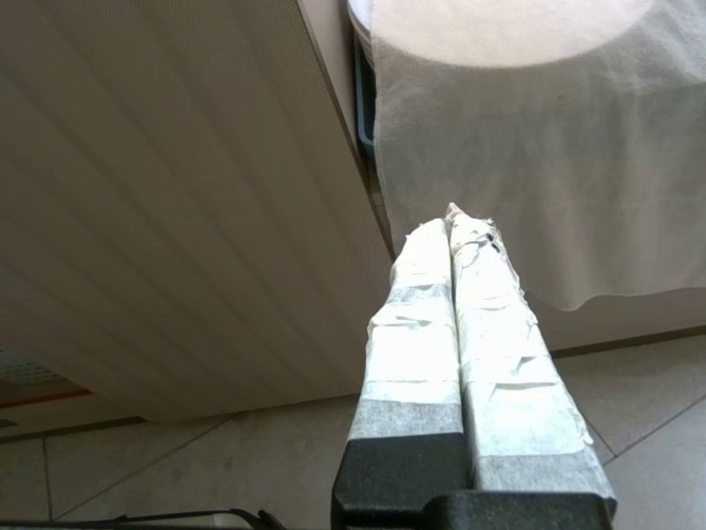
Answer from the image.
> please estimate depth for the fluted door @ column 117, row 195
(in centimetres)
38.2 centimetres
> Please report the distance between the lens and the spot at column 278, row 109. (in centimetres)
32.2 centimetres
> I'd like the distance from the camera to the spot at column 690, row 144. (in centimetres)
36.0 centimetres
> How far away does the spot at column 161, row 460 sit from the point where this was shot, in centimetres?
79.0 centimetres
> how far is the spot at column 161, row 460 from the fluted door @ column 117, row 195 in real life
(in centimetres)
54.1 centimetres
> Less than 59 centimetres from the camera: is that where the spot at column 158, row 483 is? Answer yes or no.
no
